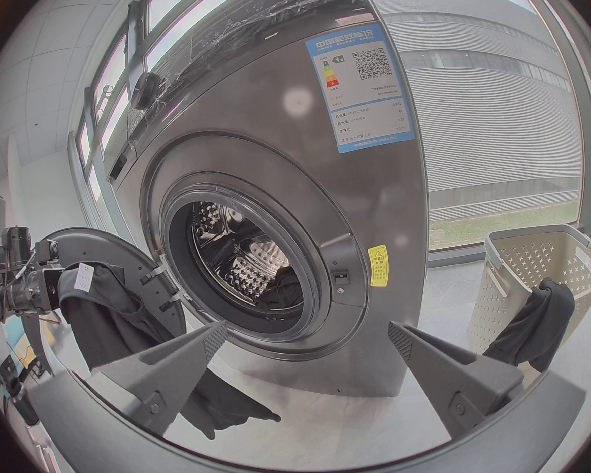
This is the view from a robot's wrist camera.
> Which one is more in the foreground, the spot at pixel (209, 184) or the spot at pixel (197, 255)?
The spot at pixel (209, 184)
> Under 5 centimetres from the camera, the spot at pixel (331, 105)? Reply YES or NO.
NO
> what is distance of the spot at pixel (169, 99) to the camera
Approx. 15.6 centimetres
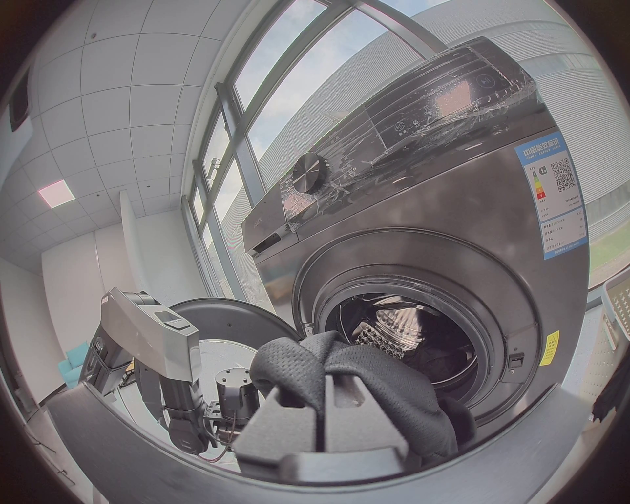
> Which one is more in the foreground, the spot at pixel (321, 115) or the spot at pixel (360, 195)?
The spot at pixel (360, 195)
> Under 200 centimetres from the camera, the spot at pixel (283, 116)? Reply YES or NO.
YES
> what is distance of the spot at pixel (280, 169) to the camera
Approx. 126.8 centimetres
